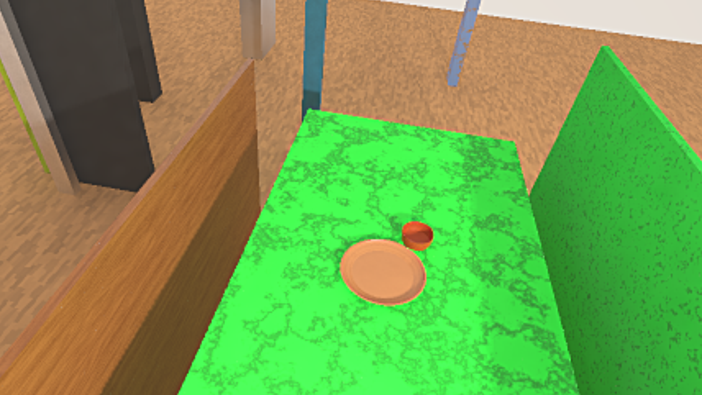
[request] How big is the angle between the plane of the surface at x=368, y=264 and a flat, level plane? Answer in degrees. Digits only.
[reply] 0
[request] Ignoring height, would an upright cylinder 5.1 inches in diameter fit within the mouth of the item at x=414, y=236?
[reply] Nope
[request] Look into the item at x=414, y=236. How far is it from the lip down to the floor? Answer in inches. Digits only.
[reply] 1.0
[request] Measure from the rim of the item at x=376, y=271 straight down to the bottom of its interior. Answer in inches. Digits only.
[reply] 0.5
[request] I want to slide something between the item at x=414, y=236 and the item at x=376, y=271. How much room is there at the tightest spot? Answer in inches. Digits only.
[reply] 0.5
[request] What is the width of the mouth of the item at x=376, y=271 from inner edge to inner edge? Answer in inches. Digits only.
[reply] 7.2
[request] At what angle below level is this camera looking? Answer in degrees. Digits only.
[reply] 39
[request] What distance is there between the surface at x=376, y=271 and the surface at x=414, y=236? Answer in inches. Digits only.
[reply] 6.1
